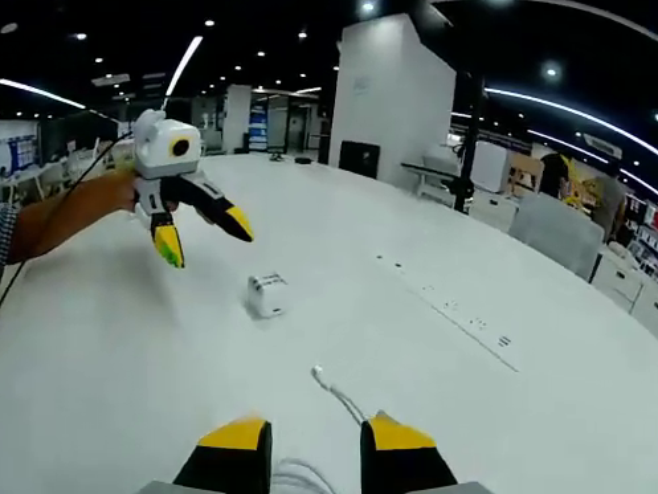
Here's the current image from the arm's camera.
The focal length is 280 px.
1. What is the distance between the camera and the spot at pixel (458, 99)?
456 centimetres.
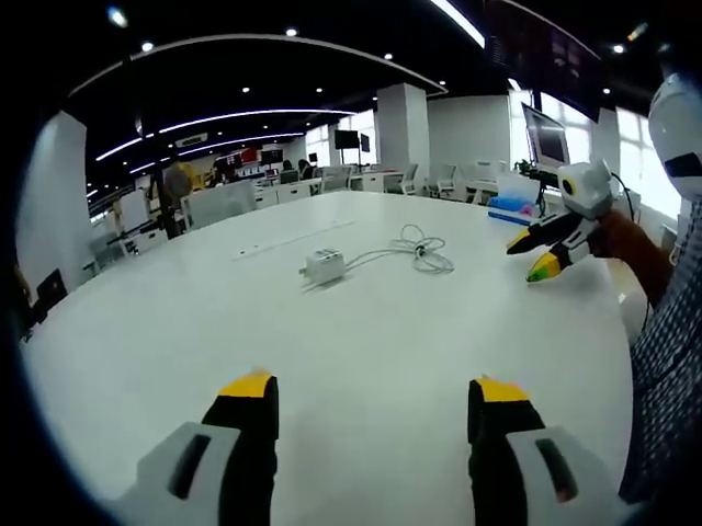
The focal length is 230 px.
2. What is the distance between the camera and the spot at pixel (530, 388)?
13 centimetres.
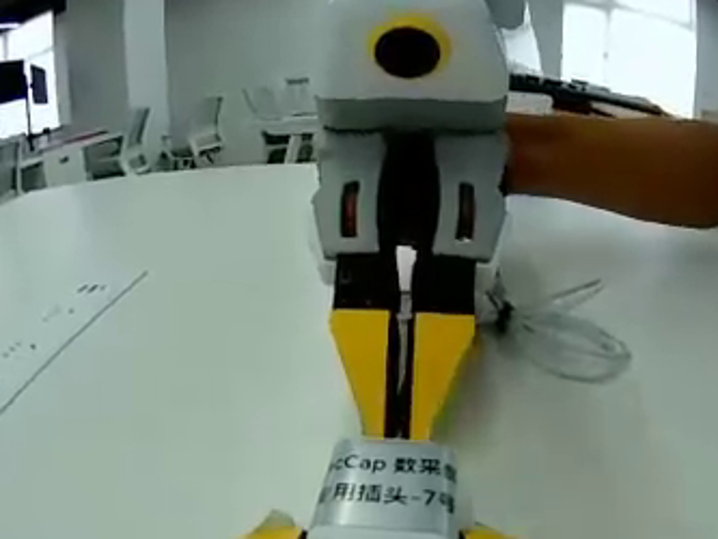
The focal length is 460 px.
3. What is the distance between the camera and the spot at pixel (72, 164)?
247 centimetres.
